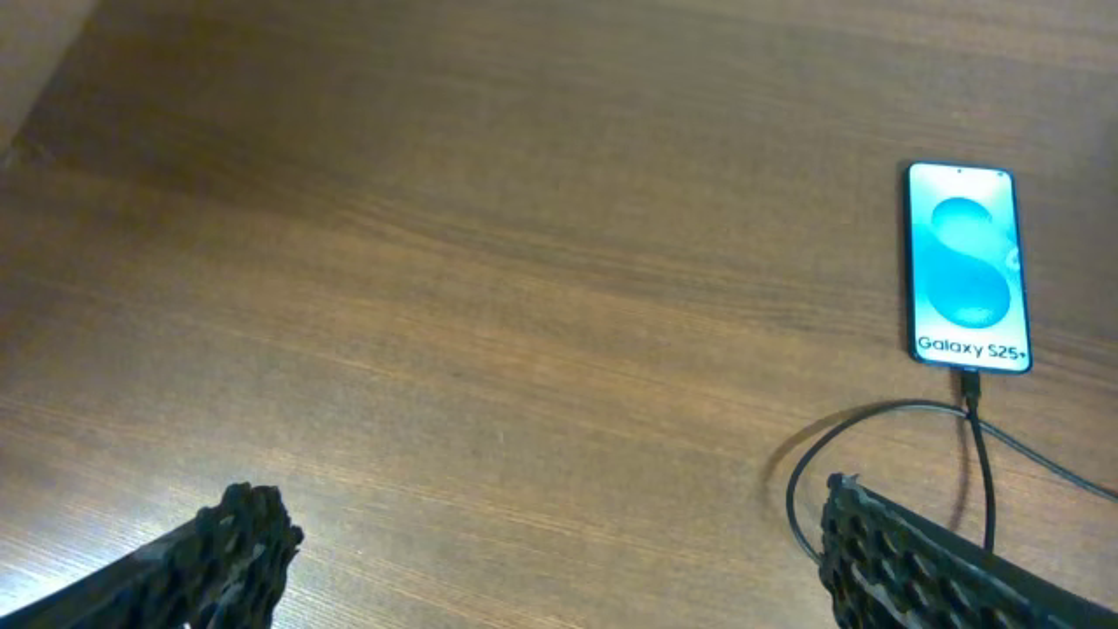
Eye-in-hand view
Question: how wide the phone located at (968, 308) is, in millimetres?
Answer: about 78 mm

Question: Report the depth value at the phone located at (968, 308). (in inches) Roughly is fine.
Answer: about 15 in

